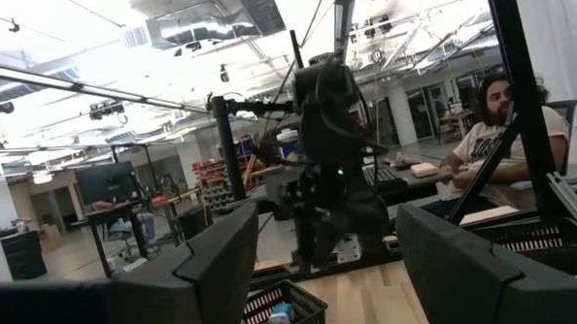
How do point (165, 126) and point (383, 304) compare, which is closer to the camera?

point (383, 304)

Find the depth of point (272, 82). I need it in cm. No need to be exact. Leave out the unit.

479

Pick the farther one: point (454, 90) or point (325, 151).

point (454, 90)

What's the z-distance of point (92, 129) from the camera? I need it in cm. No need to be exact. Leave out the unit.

472

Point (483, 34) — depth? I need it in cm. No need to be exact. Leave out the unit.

433

